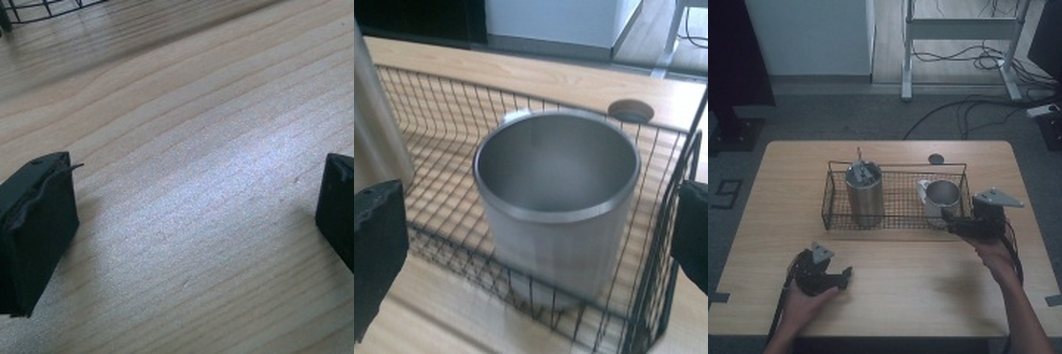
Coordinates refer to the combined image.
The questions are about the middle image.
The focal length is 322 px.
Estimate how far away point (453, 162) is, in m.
0.328
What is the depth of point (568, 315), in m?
0.214
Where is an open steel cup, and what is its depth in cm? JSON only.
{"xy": [558, 202], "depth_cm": 24.4}
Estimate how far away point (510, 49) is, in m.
2.026
